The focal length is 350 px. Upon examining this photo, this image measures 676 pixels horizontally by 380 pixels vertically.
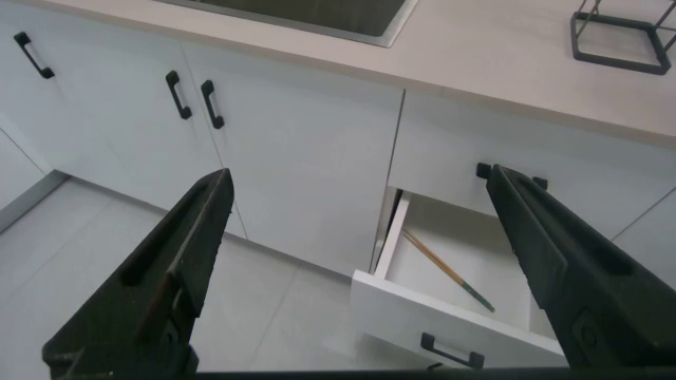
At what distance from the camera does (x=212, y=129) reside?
0.698 metres

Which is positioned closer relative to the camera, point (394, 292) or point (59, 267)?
point (394, 292)

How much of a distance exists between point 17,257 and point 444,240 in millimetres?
1268

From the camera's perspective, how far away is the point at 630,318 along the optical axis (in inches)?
2.67

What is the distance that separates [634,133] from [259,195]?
26.57 inches

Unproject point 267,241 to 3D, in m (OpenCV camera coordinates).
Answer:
(-0.181, 0.131, 0.971)

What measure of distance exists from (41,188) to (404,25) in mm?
1293

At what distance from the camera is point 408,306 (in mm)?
515

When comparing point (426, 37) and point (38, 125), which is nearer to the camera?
point (426, 37)

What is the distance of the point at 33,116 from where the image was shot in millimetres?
943

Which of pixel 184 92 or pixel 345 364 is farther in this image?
pixel 345 364

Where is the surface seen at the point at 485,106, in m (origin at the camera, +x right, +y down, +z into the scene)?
(0.194, -0.112, 0.439)

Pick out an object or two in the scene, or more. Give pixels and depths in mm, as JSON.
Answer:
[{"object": "drawer", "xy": [391, 290], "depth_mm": 505}]

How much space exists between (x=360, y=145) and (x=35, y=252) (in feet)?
3.717

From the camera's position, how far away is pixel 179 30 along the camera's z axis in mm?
529

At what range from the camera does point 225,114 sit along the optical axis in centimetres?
65.2

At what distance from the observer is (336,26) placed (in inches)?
21.03

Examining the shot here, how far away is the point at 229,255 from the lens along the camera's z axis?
108.4 centimetres
